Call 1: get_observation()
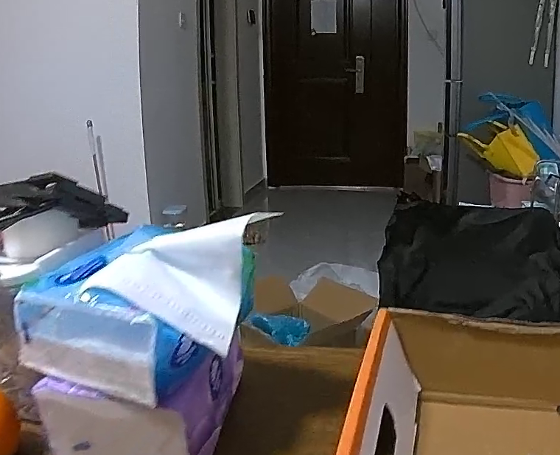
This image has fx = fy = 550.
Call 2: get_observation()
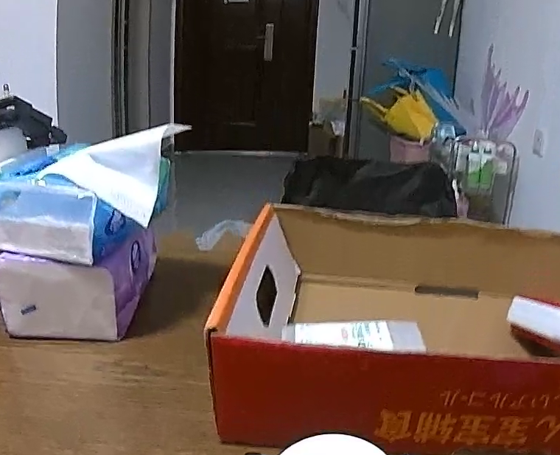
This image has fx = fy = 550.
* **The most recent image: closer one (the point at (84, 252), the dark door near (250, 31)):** point at (84, 252)
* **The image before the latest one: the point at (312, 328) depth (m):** 1.8
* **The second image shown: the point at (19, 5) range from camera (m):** 2.4
